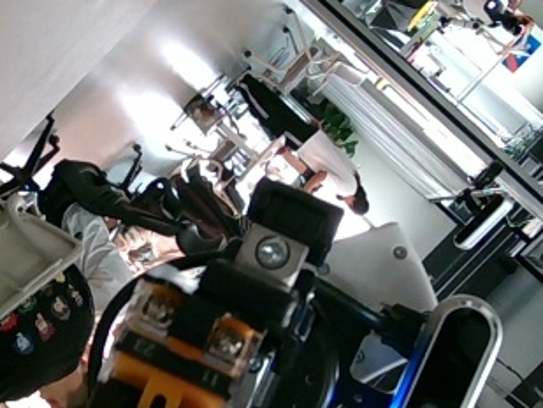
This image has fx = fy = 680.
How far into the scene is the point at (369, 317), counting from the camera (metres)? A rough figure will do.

0.29 metres

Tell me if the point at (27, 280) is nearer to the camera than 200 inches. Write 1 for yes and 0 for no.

1

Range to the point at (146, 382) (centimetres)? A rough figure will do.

19 centimetres

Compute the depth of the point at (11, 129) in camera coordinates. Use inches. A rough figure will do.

49 inches

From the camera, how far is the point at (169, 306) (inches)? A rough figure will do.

8 inches

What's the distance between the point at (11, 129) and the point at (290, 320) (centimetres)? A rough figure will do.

116 centimetres

